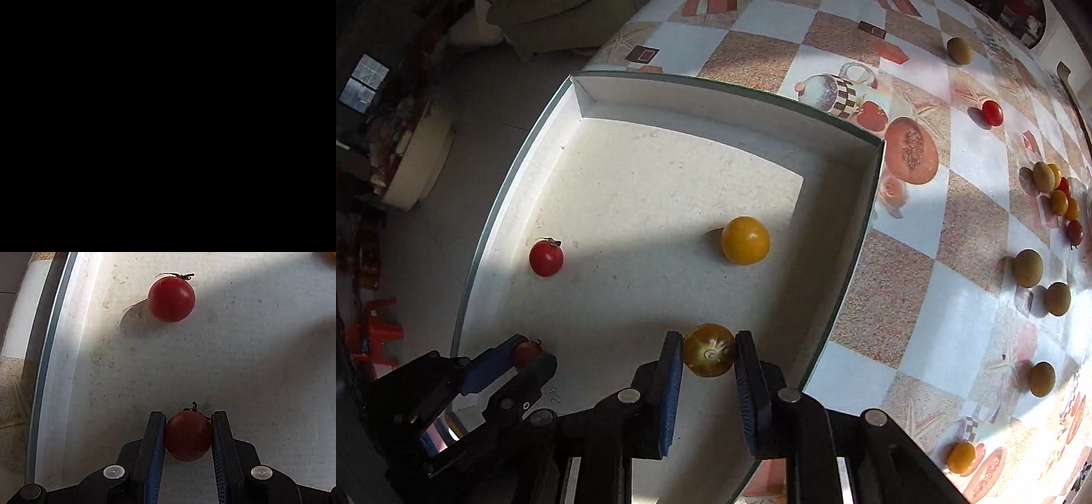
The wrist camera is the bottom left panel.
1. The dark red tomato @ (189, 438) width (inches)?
Approximately 0.9 in
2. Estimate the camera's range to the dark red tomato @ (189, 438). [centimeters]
Approximately 11.1 cm
